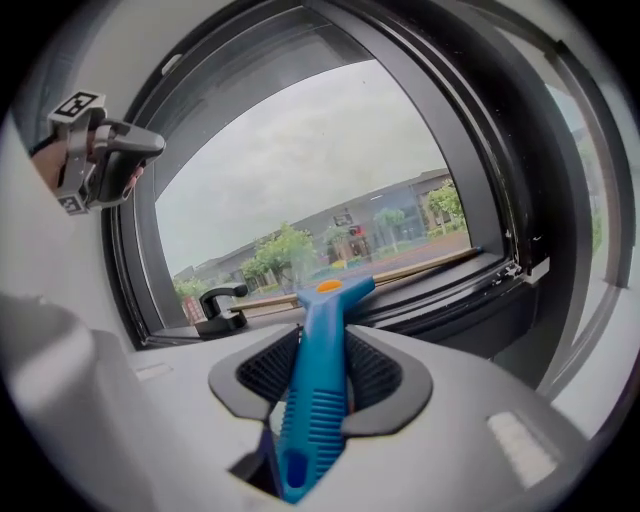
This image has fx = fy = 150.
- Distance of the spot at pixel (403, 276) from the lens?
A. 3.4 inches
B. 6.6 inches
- B
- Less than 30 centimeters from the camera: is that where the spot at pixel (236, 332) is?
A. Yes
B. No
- A
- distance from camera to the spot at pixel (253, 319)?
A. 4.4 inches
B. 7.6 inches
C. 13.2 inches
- B
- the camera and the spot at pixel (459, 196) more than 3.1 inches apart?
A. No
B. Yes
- B
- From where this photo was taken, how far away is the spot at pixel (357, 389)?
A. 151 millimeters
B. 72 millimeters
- B
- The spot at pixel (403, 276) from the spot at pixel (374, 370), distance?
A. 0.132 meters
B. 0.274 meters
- A
